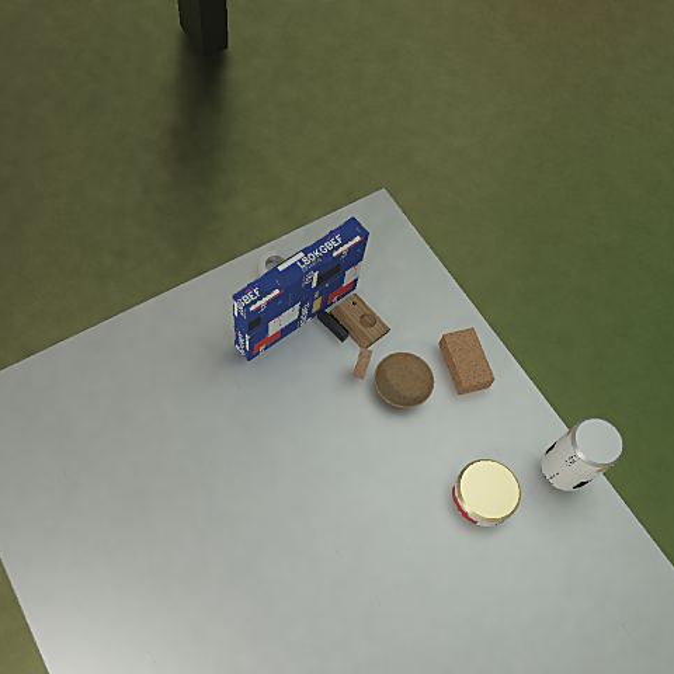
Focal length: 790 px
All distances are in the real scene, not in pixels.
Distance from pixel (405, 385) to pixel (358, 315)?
About 5.0 inches.
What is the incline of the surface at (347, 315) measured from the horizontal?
About 1°.
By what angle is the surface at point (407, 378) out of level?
About 1°.
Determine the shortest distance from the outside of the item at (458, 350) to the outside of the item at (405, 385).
About 1.3 inches.
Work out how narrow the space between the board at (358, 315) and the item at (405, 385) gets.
About 1.3 inches.
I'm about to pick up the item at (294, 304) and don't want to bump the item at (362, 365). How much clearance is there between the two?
About 3.8 inches.
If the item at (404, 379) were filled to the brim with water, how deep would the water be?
About 0.7 inches.
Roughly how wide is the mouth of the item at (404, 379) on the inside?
About 3.2 inches.
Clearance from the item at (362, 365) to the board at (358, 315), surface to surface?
About 1.0 inches.
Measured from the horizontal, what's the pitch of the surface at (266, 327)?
About 90°.
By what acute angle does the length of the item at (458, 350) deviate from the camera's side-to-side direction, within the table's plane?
About 73°.
